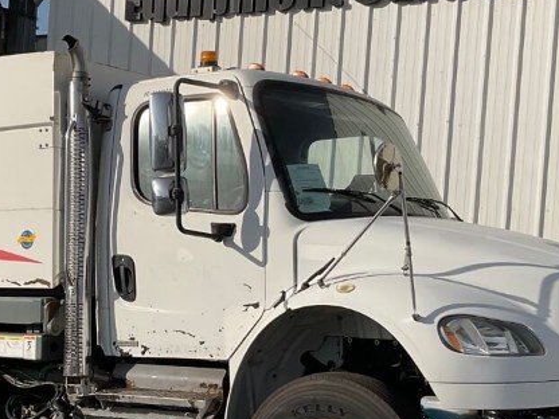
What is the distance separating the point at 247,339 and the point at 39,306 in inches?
53.6

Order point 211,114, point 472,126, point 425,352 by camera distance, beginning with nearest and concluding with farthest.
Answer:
point 425,352, point 211,114, point 472,126

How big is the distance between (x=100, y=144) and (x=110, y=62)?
7.06 metres

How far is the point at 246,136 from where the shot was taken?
5.29m

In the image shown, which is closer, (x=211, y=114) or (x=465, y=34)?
(x=211, y=114)

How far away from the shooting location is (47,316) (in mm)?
5789

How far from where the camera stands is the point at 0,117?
6060 mm

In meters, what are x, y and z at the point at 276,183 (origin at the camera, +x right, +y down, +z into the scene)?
(-0.02, -0.13, 5.20)

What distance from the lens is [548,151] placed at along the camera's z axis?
1016cm

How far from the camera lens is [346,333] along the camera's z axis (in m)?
5.18

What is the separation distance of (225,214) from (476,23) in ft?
19.8

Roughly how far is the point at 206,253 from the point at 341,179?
0.81m

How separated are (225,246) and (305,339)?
0.65 meters

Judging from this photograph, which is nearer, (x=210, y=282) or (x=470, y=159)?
(x=210, y=282)

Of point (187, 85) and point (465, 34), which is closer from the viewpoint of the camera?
point (187, 85)

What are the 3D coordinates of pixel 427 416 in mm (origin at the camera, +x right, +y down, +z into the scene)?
(650, 914, 4628)

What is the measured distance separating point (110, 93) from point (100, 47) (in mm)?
6899

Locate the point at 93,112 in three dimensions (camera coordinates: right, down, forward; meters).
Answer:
(-1.03, -0.54, 5.76)

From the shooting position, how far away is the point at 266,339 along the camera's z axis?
5.21 metres

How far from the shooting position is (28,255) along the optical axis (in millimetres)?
5857

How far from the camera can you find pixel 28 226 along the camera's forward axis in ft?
19.3

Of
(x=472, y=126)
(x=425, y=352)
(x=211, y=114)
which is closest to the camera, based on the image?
(x=425, y=352)

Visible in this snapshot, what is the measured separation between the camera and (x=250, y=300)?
5185mm
